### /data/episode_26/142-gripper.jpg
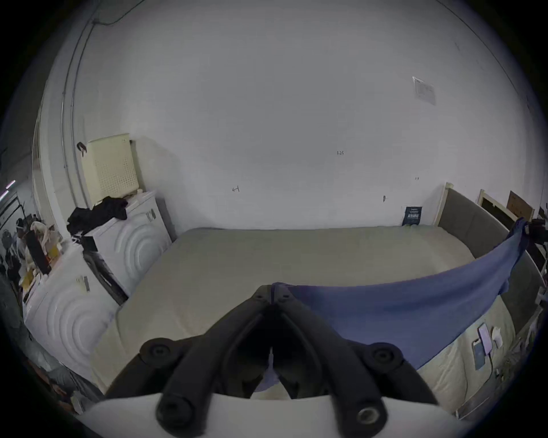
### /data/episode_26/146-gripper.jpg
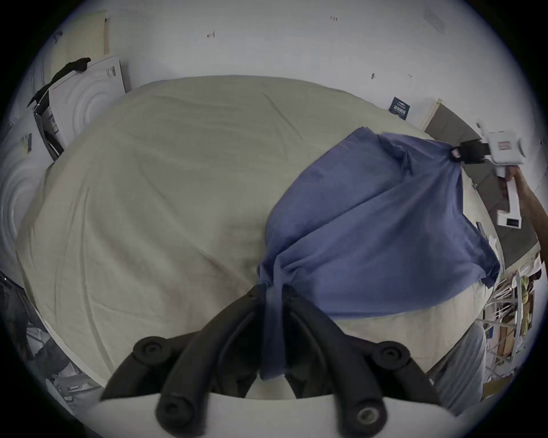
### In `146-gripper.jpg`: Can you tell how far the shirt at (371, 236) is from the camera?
16.6 cm

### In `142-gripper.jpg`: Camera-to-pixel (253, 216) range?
107.7 cm

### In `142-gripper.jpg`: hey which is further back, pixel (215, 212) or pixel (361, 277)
pixel (215, 212)

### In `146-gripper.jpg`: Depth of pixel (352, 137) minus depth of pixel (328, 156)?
5.5 cm

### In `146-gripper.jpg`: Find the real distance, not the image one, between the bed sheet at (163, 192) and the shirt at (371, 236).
25.0 cm

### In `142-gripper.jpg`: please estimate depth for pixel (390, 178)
84.9 cm

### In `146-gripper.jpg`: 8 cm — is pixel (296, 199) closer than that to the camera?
no

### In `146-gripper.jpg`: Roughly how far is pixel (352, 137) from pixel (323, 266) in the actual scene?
28.1 cm

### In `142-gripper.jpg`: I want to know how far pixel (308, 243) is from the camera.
87.8 cm

